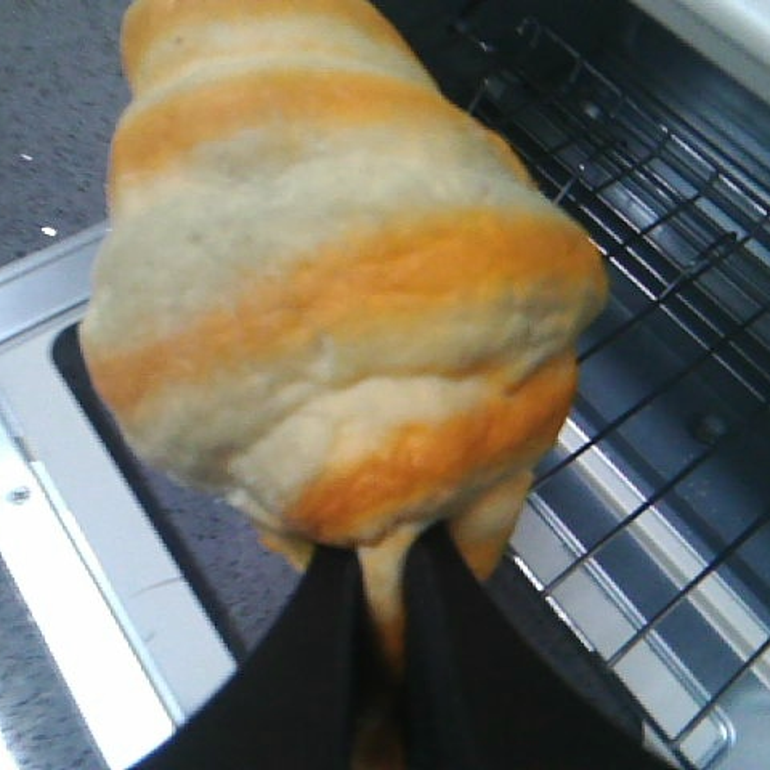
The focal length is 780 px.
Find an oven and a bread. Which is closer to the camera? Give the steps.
Oven: pixel (700, 570), depth ≈ 25.4 cm
Bread: pixel (344, 295), depth ≈ 9.8 cm
Depths: 9.8 < 25.4
Closer: bread
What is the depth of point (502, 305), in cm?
10.4
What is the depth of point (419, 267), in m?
0.100
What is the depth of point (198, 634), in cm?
22.9
